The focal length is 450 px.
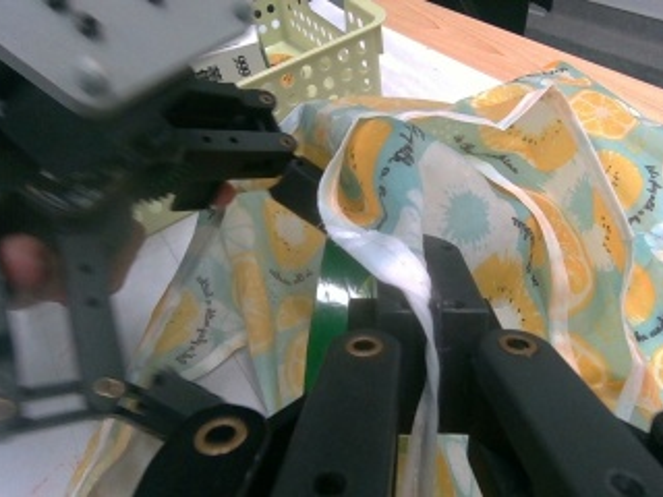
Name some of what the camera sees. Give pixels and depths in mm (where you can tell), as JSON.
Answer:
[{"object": "pale green basket", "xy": [334, 52], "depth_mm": 309}, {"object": "green box", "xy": [334, 301]}]

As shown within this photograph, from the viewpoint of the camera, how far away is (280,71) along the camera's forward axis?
0.297 metres

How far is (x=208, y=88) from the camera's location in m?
0.165

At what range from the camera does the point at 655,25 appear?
136.6cm

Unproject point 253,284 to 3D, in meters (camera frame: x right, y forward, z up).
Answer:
(-0.041, 0.246, -0.019)

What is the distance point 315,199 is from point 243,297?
9.1cm

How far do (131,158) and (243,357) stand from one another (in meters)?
0.144

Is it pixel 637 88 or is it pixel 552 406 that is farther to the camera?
pixel 637 88

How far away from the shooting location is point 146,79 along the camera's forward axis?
0.123 m

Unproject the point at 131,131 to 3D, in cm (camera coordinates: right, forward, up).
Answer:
(-5.8, 13.7, 3.4)

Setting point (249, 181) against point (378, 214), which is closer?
point (378, 214)

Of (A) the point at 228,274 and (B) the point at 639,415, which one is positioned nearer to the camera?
(B) the point at 639,415

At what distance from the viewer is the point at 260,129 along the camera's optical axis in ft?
0.598

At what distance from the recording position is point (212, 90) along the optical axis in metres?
0.166

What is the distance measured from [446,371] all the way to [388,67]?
1.286 ft

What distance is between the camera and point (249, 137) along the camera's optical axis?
0.555 feet

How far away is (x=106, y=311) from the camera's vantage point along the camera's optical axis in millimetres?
124

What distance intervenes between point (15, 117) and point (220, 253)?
0.130m
